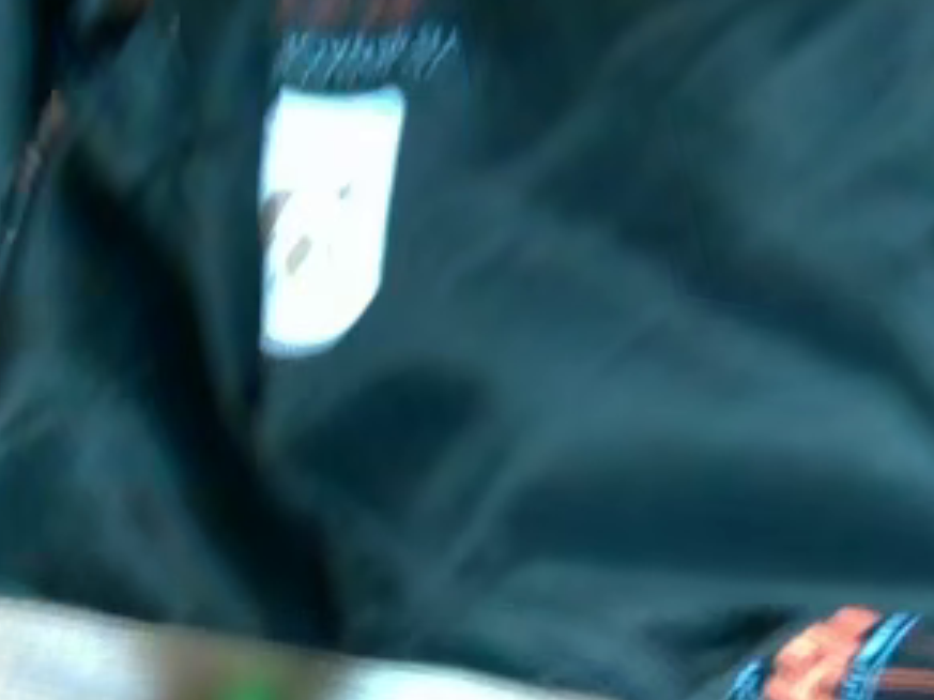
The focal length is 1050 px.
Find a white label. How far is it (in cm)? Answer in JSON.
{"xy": [328, 130], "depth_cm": 16.1}
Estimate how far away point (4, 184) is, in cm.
15.8
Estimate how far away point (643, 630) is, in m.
0.222
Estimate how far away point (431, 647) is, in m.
0.226
